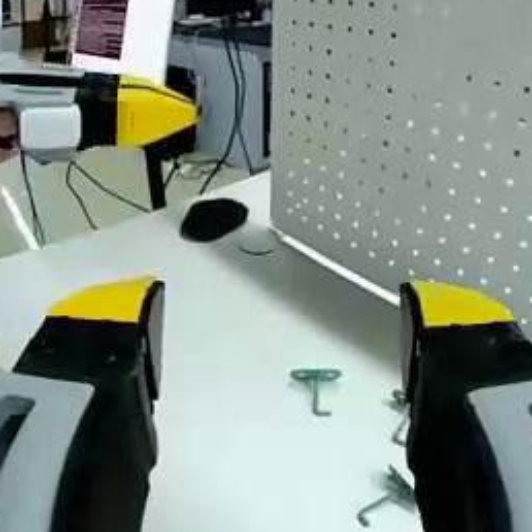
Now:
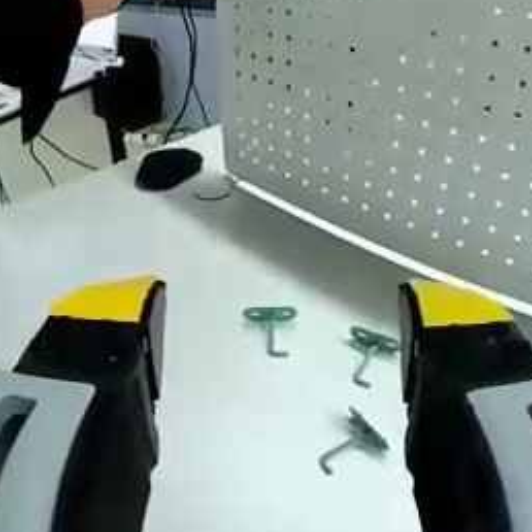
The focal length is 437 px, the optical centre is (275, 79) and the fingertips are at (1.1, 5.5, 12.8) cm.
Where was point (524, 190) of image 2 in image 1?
out of view
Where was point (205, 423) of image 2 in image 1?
[241, 467]
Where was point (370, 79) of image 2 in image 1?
[405, 120]
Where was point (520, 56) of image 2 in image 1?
out of view
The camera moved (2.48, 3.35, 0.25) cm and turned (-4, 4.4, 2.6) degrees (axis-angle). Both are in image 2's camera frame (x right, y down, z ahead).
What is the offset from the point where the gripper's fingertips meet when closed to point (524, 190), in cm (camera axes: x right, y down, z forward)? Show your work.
Match in image 1: out of view, so can't triangulate
Estimated depth ≈ 29.6 cm
Right of the camera ≈ 19.6 cm
Down from the camera ≈ 8.8 cm
Offset = (right, down, depth) − fingertips = (19.6, 8.8, 29.6) − (1.1, 5.5, 12.8) = (18.5, 3.3, 16.8) cm
If I closed now, would that point be between the fingertips? no
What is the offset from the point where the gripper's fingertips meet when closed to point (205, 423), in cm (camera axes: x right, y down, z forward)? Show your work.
Match in image 1: (241, 467)
Lens distortion: too large to triangulate
Estimated depth ≈ 22.9 cm
Right of the camera ≈ -4.9 cm
Down from the camera ≈ 23.8 cm
Offset = (right, down, depth) − fingertips = (-4.9, 23.8, 22.9) − (1.1, 5.5, 12.8) = (-6.0, 18.3, 10.1) cm
If I closed now, would that point be between the fingertips? no
